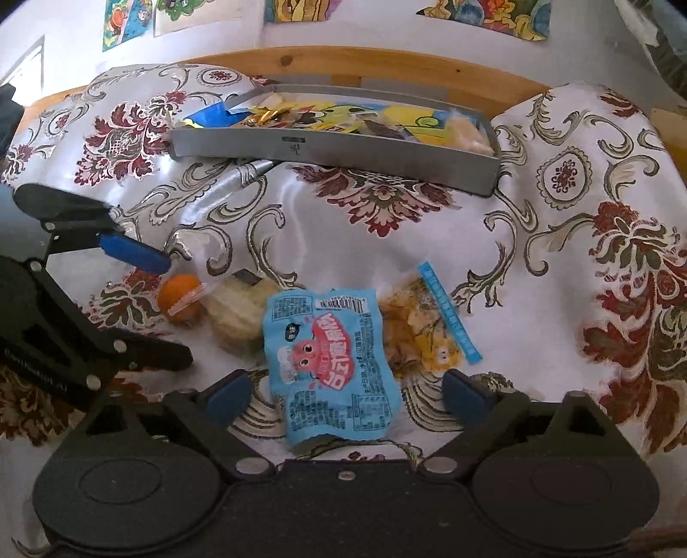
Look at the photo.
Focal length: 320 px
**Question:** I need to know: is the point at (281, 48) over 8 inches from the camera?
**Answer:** yes

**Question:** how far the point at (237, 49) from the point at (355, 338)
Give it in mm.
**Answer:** Approximately 658 millimetres.

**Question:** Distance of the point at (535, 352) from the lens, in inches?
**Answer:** It's 6.1 inches away.

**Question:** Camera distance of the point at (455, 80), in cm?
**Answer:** Depth: 40.0 centimetres.

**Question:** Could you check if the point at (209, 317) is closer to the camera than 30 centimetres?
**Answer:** yes

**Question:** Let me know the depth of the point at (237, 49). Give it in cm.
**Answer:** I'd say 48.6 centimetres.

